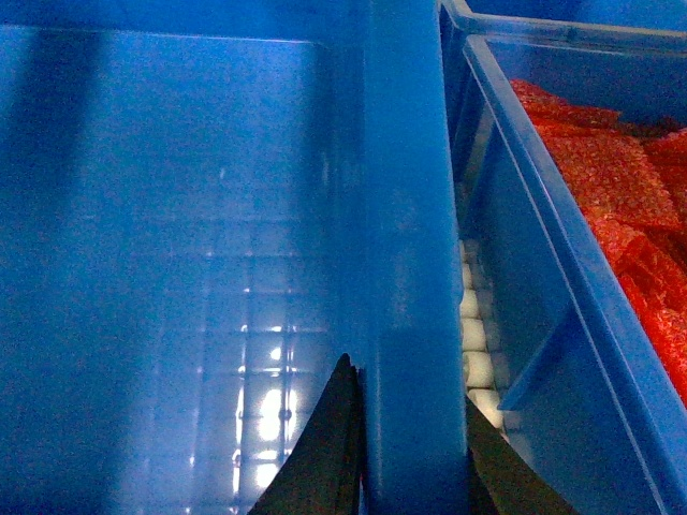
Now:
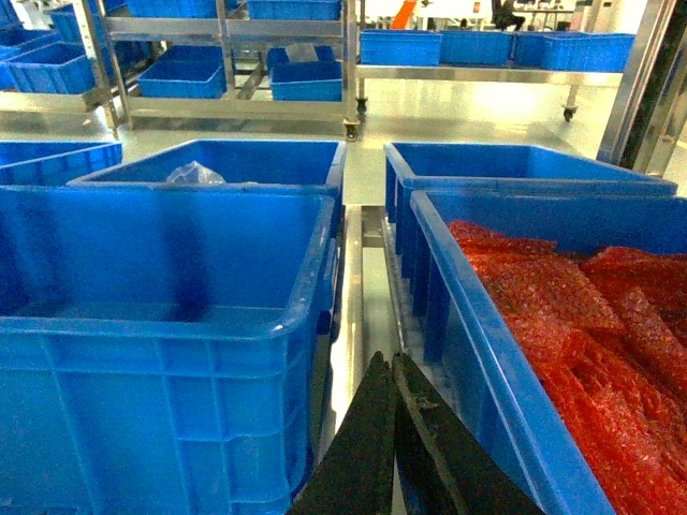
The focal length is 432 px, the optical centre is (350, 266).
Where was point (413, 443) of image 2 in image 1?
on the gripper
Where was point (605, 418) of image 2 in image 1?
[668, 340]
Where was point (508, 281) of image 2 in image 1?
[565, 162]
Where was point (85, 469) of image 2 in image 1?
hidden
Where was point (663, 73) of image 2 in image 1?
out of view
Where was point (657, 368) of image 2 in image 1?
out of view
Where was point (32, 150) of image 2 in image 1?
out of view
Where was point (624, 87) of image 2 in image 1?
out of view
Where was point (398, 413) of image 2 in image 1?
on the gripper
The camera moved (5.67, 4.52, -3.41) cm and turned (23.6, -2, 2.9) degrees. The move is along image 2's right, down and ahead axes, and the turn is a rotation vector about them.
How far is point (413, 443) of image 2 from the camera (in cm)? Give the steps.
In image 1: it moves with the camera, so can't triangulate
Estimated depth ≈ 7.6 cm
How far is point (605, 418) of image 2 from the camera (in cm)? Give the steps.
In image 1: (668, 340)
Lens distortion: small
Corrected for the turn = (668, 340) rotated by (-23.6, 2, -2.9) degrees = (759, 534)
Disparity in x = 759 - 605 = 154 px
Pixels from centre = 759 - 350 = 409 px
Depth = (focal length * move right - pixels from centre * move ahead) / disparity = (432 * 5.67 - 409 * (-3.41)) / 154 = (2449.44 - (-1394.69)) / 154 = 3844.13 / 154 = 25.0 cm
